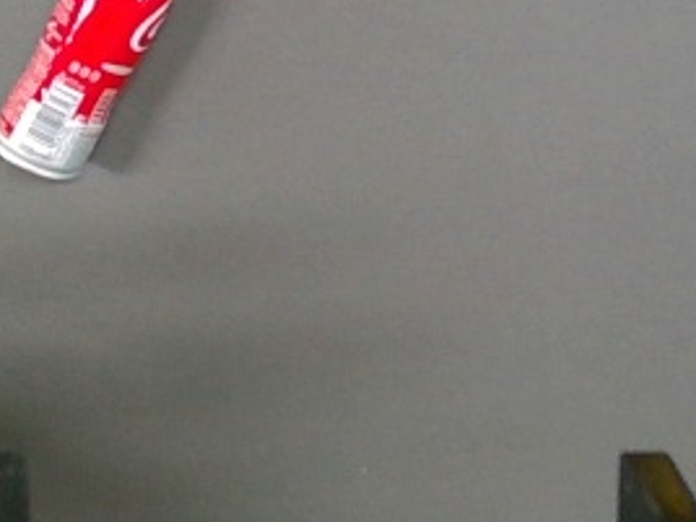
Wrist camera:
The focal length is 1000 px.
| measured depth of the surface at (551, 128) | 559 mm |
| camera-to-surface at (237, 224) distance | 585 mm |
| the surface at (305, 203) distance from the surface at (237, 224) | 41 mm |
| the surface at (154, 203) range from camera | 583 mm |
